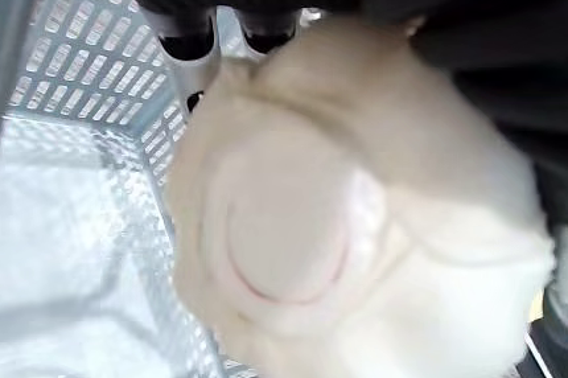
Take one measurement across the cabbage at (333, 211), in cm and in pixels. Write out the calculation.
Physical span ~ 8.5 cm
Edge pixels: (210, 86), (495, 377)
Span in the image = sqrt((495 - 210)**2 + (377 - 86)**2) = 407 px
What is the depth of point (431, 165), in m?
0.067
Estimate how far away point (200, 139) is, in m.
0.087
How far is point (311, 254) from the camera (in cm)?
7.3
